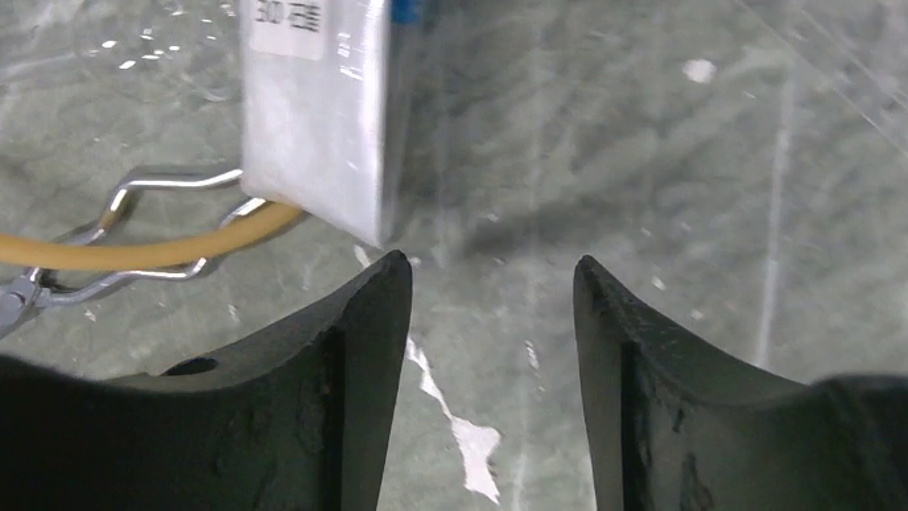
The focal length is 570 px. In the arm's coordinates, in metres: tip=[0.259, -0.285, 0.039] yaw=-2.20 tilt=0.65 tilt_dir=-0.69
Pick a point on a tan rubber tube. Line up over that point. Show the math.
Tan rubber tube: pixel (16, 250)
Spot straight below the gripper: (490, 229)
Error right in the picture ≈ -0.131 m
Error up in the picture ≈ 0.000 m
Picture right, in the arm's axes = (cos(yaw), sin(yaw)) = (cos(-2.20), sin(-2.20)) = (-0.589, -0.808)
Picture up, in the arm's axes = (-sin(yaw), cos(yaw)) = (0.808, -0.589)
Move = error right * picture right + error up * picture up = -0.131 * (-0.589, -0.808) + 0.000 * (0.808, -0.589) = (0.077, 0.106) m
Goal = tip + move = (0.259, -0.285) + (0.077, 0.106) = (0.336, -0.179) m
Length of the move = sqrt(0.077^2 + 0.106^2) = 0.131 m
Lined up to begin with (within 0.02 m)? 0.131 >= 0.02, so no
